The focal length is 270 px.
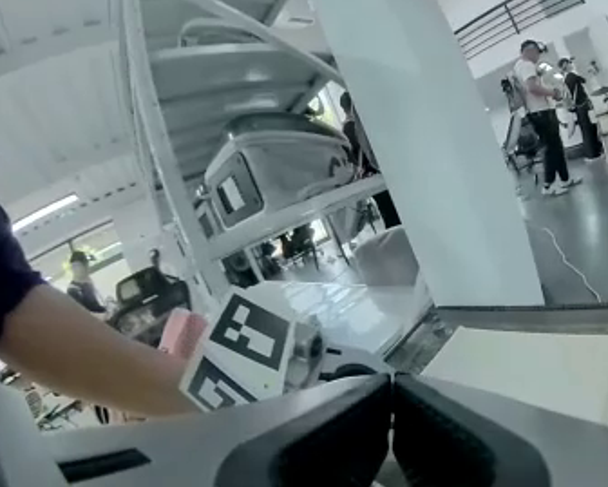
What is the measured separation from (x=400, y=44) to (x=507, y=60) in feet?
19.035

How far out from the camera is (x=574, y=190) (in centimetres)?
176.9

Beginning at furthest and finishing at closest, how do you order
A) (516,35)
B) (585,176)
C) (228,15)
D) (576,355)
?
(516,35)
(585,176)
(228,15)
(576,355)

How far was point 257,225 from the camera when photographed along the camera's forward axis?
57.1 centimetres

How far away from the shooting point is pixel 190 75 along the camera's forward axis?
630 mm

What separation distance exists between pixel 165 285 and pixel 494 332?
175.2cm

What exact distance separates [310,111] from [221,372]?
40.88 inches

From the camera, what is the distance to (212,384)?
188 millimetres

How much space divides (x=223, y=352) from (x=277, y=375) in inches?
1.60

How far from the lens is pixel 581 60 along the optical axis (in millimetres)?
2511

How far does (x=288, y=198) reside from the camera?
2.048 feet

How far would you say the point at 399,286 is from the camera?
985mm

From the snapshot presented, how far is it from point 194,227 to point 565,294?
1.340 m

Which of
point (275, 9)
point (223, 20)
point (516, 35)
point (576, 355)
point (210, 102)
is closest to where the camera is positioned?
point (576, 355)

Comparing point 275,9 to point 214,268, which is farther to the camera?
point 275,9

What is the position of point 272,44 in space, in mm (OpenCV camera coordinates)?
(-108, -489, 612)

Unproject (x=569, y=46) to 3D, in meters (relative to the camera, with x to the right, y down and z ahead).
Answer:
(4.358, -3.625, 2.594)

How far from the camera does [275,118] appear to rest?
65.7cm

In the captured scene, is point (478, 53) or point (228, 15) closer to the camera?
point (228, 15)

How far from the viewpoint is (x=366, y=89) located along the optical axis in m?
0.571

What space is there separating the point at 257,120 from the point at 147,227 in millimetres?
4628

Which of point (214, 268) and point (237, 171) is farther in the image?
point (237, 171)

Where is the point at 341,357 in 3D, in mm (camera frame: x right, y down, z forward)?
(31, 107, 247)
